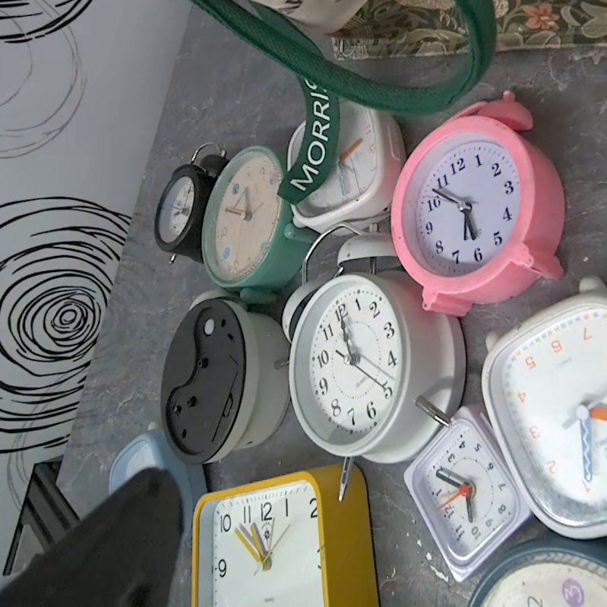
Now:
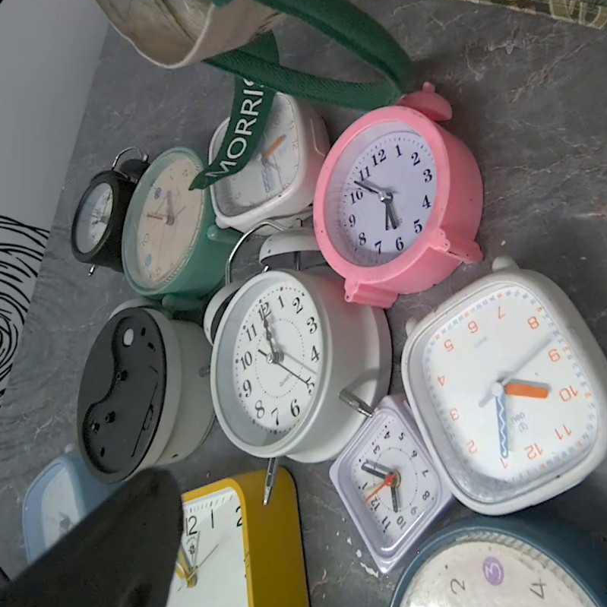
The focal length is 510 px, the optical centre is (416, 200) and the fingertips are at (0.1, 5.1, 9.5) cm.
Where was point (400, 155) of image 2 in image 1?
[480, 165]
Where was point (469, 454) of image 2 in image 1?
[550, 474]
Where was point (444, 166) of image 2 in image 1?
[528, 180]
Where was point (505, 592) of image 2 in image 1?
out of view
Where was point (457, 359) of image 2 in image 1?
[540, 377]
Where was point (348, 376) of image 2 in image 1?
[424, 383]
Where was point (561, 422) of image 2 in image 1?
out of view
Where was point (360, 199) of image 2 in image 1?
[438, 207]
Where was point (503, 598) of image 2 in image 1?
out of view
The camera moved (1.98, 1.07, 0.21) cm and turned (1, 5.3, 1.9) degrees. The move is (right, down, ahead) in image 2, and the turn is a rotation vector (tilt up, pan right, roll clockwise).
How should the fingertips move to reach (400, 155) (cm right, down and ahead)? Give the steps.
In image 1: (480, 165)
Lens distortion: small
With the camera's turn undone = (480, 165) rotated by (-1, -5.3, -1.9) degrees = (431, 173)
Disparity in x = 431 − 400 = 31 px
Pixels from centre = 431 − 416 = 15 px
Depth = (focal length × move right − pixels from centre × move ahead) ÷ disparity = (510 × 1.98 − 15 × 0.21) ÷ 31 = (1009.8 − 3.15) ÷ 31 = 1006.65 ÷ 31 = 32.5 cm
Right of the camera ≈ -1.0 cm
Down from the camera ≈ -2.7 cm
From the fingertips = (right, down, depth) − fingertips = (-1.0, -2.7, 32.5) − (0.1, 5.1, 9.5) = (-1.1, -7.8, 23.0) cm
Would the fingertips close on that exact spot? no
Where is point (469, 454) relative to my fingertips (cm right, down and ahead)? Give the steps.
In image 1: (550, 474)
Lens distortion: small
With the camera's turn undone = (550, 474) rotated by (-1, -5.3, -1.9) degrees = (511, 476)
Disparity in x = 511 − 469 = 42 px
Pixels from centre = 511 − 416 = 95 px
Depth = (focal length × move right − pixels from centre × move ahead) ÷ disparity = (510 × 1.98 − 95 × 0.21) ÷ 42 = (1009.8 − 19.95) ÷ 42 = 989.85 ÷ 42 = 23.6 cm
Right of the camera ≈ 2.4 cm
Down from the camera ≈ 11.0 cm
From the fingertips = (right, down, depth) − fingertips = (2.4, 11.0, 23.6) − (0.1, 5.1, 9.5) = (2.3, 5.9, 14.1) cm
Would the fingertips close on that exact spot? no
